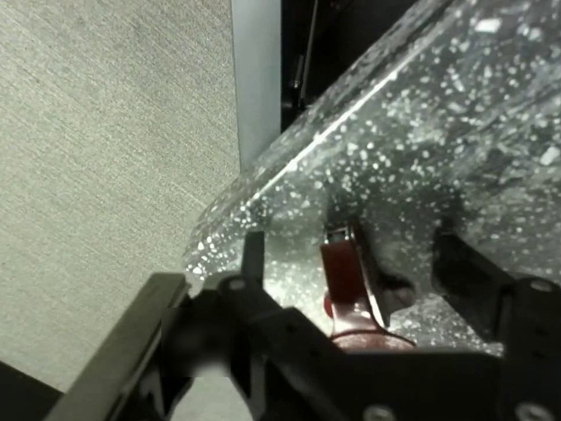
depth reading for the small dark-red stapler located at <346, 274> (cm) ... 14.6
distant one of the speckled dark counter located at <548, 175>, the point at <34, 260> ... point at <34, 260>
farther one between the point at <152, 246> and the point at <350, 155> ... point at <152, 246>
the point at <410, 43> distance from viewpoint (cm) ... 12.8
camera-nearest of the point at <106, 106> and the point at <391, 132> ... point at <391, 132>
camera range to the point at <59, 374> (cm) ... 189.9
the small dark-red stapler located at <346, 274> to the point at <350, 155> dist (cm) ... 4.1
